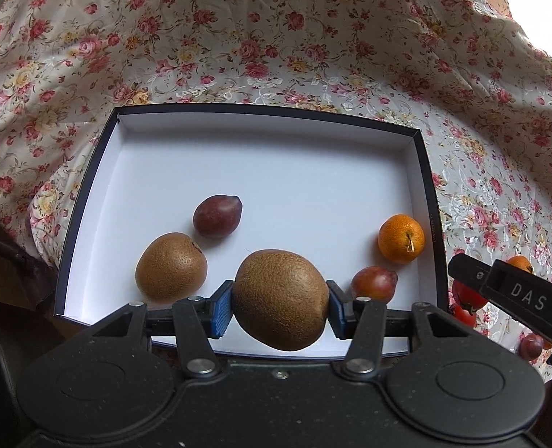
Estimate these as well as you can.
Which is closer to the camera if you compare the box at x=429, y=205 and the point at x=287, y=5?
1) the box at x=429, y=205
2) the point at x=287, y=5
1
Which is closer to the camera if you compare the point at x=110, y=299 and the point at x=375, y=146?
1) the point at x=375, y=146
2) the point at x=110, y=299
2
Which is closer to the camera if you compare the point at x=76, y=244 and the point at x=226, y=25?
1) the point at x=226, y=25
2) the point at x=76, y=244
2
Which is closer to the camera if you compare the point at x=105, y=25 and the point at x=273, y=19?
1) the point at x=273, y=19
2) the point at x=105, y=25
2
how far is it the box at x=429, y=205 to the point at x=76, y=244
1) 27.8 inches
2) 5.9 inches
3) 12.8 inches
3
Calculate the distance from the point at x=287, y=5 to the point at x=226, y=25.
1) 3.3 inches
2) 5.8 inches
1
dist the point at x=273, y=19 to the point at x=110, y=299?
1) 6.6 inches
2) 3.0 inches
3) 14.5 inches
3
